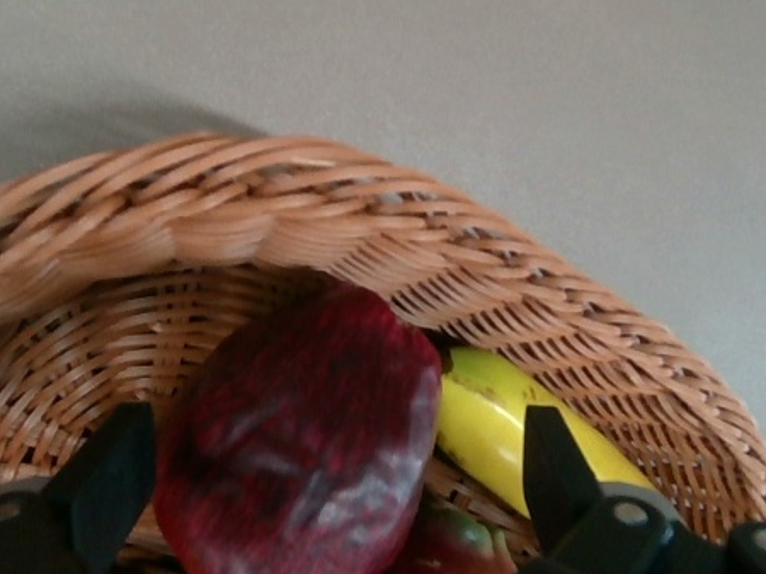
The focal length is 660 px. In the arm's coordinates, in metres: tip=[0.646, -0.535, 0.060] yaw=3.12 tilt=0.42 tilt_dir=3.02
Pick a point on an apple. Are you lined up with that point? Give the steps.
Apple: pixel (298, 455)
Spot straight below the gripper: (338, 445)
Gap right in the picture ≈ -0.011 m
Gap up in the picture ≈ 0.002 m
Picture right, in the arm's axes = (cos(yaw), sin(yaw)) = (cos(3.12), sin(3.12)) = (-1.000, 0.022)
Picture up, in the arm's axes = (-sin(yaw), cos(yaw)) = (-0.022, -1.000)
Move = gap right × picture right + gap up × picture up = -0.011 × (-1.000, 0.022) + 0.002 × (-0.022, -1.000) = (0.011, -0.002) m
Target = tip + move = (0.646, -0.535) + (0.011, -0.002) = (0.657, -0.537) m
Length of the move = √(0.011² + (-0.002)²) = 0.011 m
Lined up (within 0.02 m)? 0.011 < 0.02, so yes
